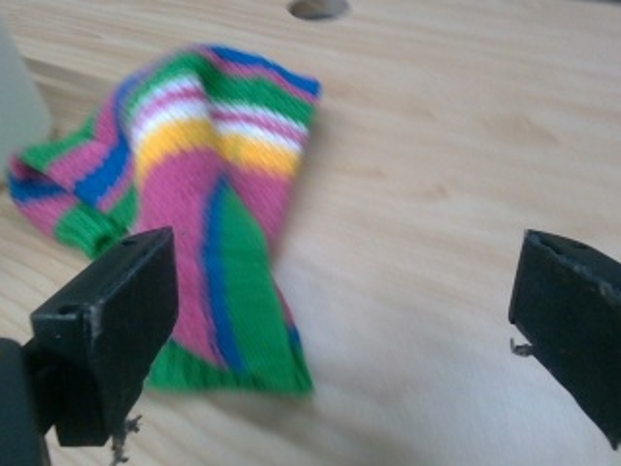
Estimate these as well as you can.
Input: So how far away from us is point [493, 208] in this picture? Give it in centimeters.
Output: It's 21 centimeters away.
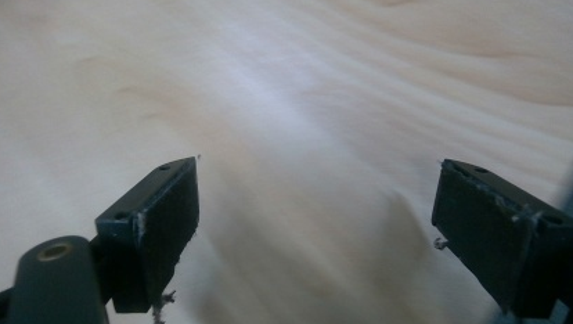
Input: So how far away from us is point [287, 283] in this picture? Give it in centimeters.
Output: It's 11 centimeters away.
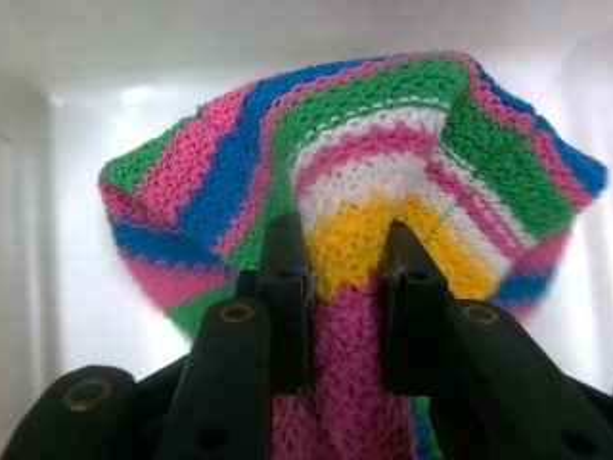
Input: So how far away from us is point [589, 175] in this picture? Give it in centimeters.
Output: It's 13 centimeters away.
